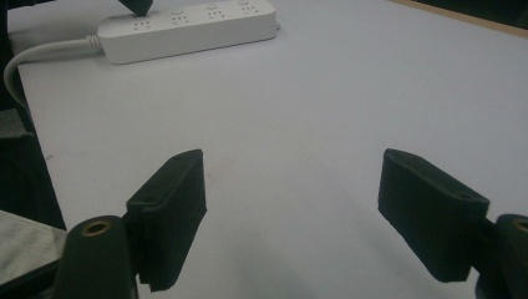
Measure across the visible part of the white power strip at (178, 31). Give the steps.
Physical size: about 19.7 cm
Endpoints: (101, 42), (276, 18)
Size in pixels = sqrt((276 - 101)^2 + (42 - 18)^2) = 177 px
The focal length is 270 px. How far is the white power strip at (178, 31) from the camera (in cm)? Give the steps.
Distance from the camera = focal length * physical size / size in pixels = 270 * 19.7 / 177 = 30.1 cm
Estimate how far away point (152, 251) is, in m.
0.068
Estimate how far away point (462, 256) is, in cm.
7.2
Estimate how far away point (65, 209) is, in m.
0.170
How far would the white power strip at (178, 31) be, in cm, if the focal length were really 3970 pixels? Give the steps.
Distance from the camera = focal length * physical size / size in pixels = 3970 * 19.7 / 177 = 441.9 cm
